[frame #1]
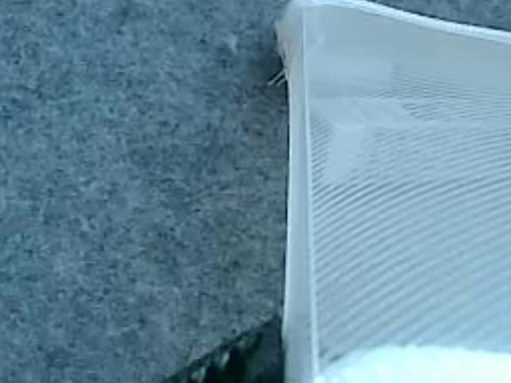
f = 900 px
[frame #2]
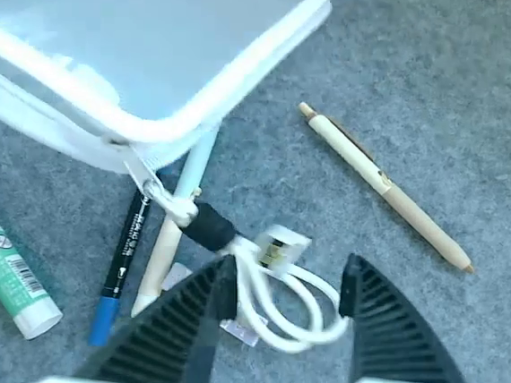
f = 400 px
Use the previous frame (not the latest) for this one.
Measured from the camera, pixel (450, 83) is 0.264m away.
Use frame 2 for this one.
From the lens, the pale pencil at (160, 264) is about 0.228m away.
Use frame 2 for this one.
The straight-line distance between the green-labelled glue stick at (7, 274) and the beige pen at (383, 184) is 0.213m.
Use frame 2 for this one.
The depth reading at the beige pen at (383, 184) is 0.241m.
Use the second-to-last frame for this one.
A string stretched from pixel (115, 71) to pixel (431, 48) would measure 0.100m.
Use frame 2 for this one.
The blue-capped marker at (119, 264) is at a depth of 0.227m.
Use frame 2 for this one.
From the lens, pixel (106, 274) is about 0.234m away.
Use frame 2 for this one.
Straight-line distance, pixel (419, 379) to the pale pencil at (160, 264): 0.172m.
